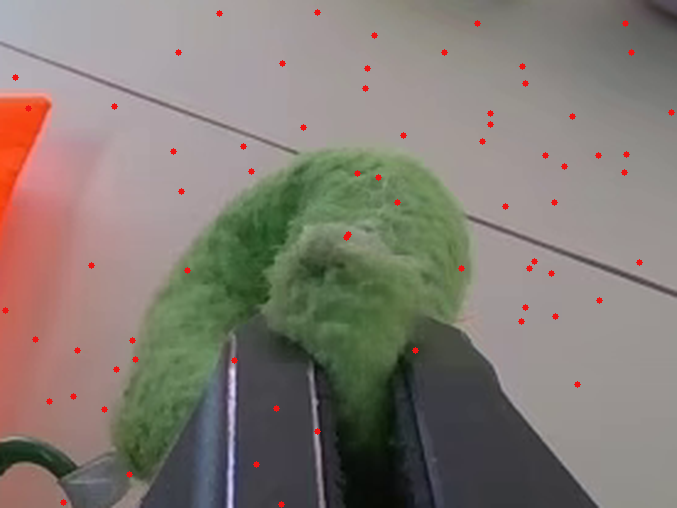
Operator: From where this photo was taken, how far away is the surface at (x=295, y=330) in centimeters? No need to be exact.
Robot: 8cm
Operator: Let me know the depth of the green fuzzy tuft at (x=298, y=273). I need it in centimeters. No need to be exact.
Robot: 8cm
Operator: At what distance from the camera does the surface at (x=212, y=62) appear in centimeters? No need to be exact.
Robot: 37cm
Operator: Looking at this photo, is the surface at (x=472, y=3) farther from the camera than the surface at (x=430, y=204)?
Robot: yes
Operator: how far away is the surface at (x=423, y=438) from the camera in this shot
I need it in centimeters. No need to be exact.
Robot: 7cm
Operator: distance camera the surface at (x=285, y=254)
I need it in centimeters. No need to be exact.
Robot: 8cm
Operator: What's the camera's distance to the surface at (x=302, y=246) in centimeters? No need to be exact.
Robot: 8cm
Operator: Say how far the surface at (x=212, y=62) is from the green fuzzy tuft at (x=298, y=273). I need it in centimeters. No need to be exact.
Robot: 30cm
